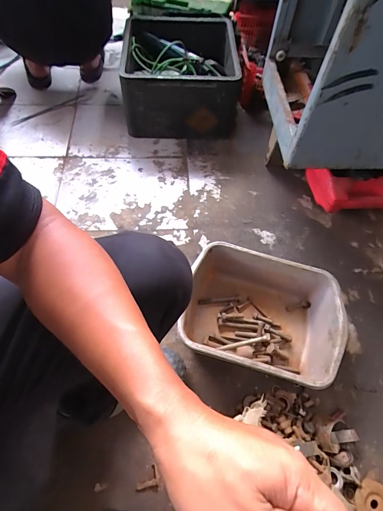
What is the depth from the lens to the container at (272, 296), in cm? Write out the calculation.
Opposite edges: (192, 293), (347, 338)
Actual span across the line of sight ≈ 38.0 cm
Apparent span = √((347 − 192)² + (338 − 293)²) = 161 px
Focal length ≈ 300 px
Depth = focal length × actual span / apparent span = 300 × 38.0 / 161 = 70.8 cm
